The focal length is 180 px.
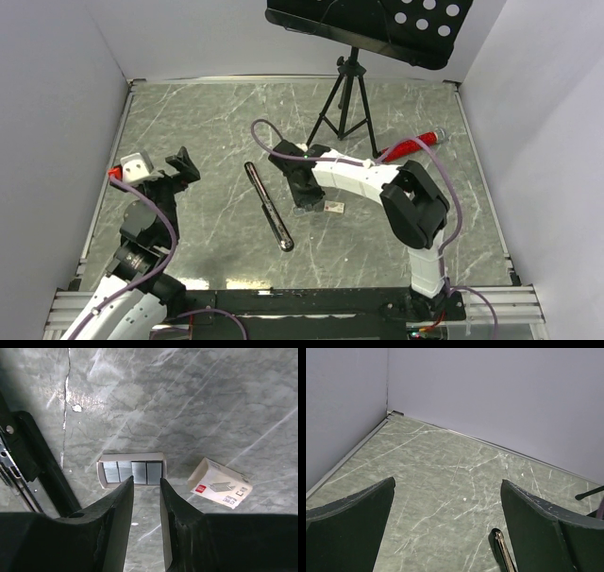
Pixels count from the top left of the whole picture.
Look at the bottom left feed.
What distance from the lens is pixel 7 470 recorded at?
13.8 cm

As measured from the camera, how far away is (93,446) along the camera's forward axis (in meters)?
0.16

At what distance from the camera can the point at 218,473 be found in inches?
6.42

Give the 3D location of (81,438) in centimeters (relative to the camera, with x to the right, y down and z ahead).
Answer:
(-6.0, -1.7, 15.4)

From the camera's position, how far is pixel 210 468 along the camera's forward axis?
161 millimetres

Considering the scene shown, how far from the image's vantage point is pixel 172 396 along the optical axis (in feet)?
0.46

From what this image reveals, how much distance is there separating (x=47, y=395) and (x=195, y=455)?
13.0cm

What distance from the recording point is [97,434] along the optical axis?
153 mm

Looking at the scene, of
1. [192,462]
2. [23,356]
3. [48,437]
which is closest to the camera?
[23,356]

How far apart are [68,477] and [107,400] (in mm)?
86

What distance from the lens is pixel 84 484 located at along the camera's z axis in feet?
0.59

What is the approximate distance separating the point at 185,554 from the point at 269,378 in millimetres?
147

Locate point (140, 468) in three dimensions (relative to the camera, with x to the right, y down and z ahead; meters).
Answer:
(-0.010, 0.008, 0.161)

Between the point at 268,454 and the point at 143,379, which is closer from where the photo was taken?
the point at 143,379

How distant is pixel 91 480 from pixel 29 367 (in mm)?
102

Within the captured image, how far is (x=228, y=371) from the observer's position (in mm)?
133

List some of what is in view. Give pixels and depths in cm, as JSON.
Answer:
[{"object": "tan-and-white box", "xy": [220, 483], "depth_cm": 16.9}, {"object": "small white tray", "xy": [100, 473], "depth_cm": 16.5}]

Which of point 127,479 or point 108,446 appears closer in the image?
point 127,479
